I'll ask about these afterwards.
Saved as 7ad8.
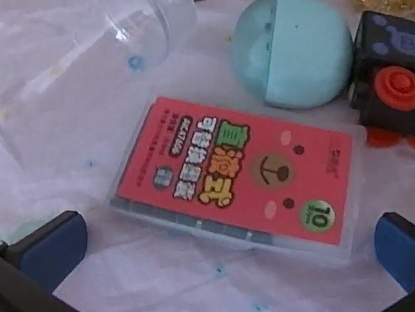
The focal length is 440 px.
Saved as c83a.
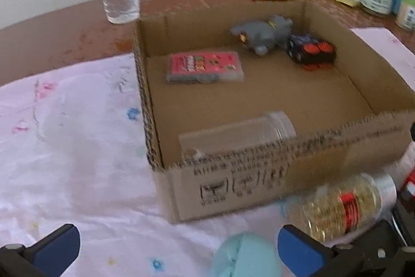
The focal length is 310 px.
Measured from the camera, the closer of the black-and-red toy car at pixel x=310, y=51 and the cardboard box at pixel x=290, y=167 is the cardboard box.
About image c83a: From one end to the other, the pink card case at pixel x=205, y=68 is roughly 3.3 inches.
